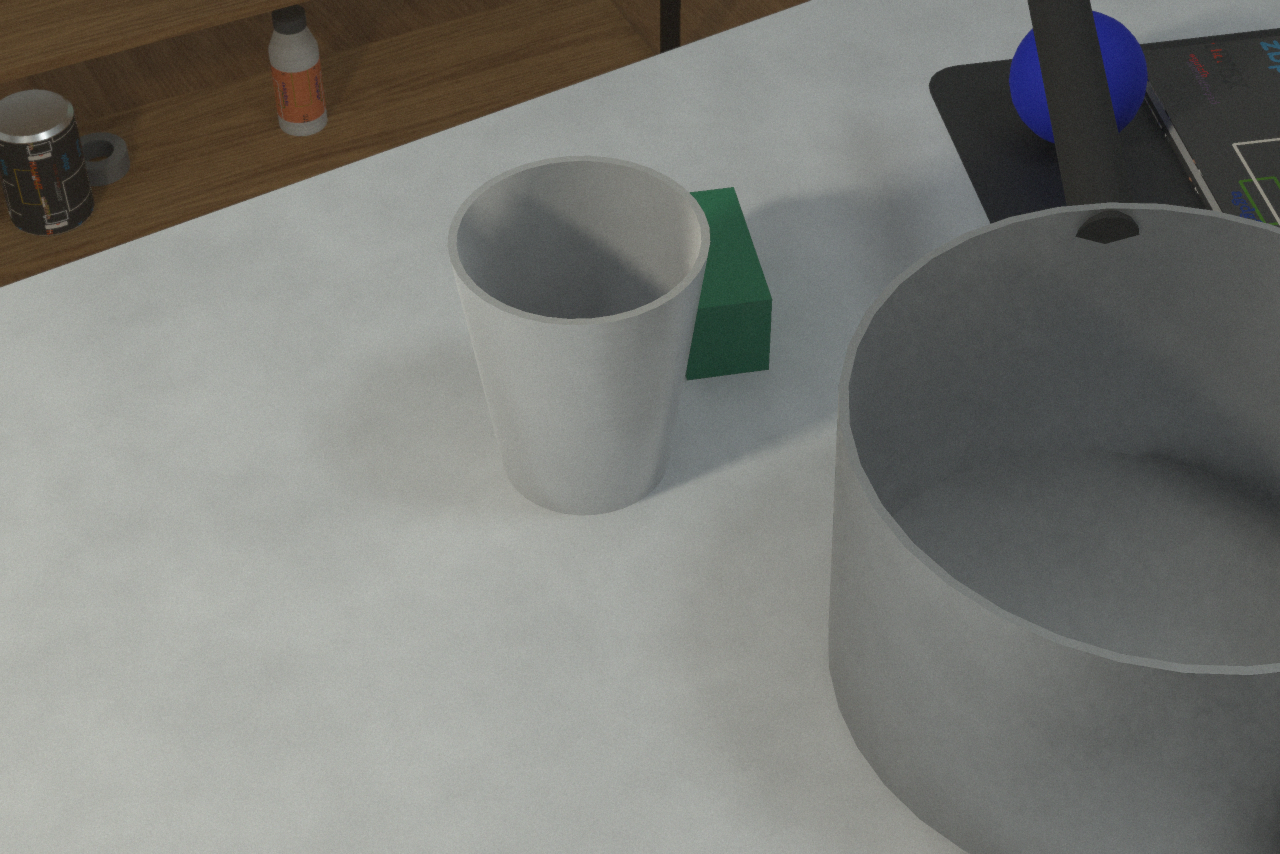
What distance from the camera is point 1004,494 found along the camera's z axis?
80.0 cm

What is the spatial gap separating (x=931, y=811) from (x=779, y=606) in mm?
102

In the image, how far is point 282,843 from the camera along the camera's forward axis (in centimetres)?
70.2

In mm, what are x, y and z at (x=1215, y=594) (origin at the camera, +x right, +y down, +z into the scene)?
(197, 57, 766)

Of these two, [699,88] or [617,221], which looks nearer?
[617,221]

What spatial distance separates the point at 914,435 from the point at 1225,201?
215 millimetres

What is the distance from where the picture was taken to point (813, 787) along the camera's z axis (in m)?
0.716

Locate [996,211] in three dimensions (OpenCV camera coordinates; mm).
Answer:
(146, -88, 919)

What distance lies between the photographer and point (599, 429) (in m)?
0.762

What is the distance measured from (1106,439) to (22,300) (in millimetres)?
423

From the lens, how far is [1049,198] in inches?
36.41

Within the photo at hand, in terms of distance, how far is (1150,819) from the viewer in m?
0.651

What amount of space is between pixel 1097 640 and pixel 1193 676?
0.495ft

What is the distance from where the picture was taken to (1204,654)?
0.748 meters

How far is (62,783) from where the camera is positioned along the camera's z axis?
719 mm

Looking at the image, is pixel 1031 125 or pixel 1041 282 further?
pixel 1031 125

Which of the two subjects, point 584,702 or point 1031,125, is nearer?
point 584,702

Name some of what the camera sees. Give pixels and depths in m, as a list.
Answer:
- cup [591, 374]: 0.738 m
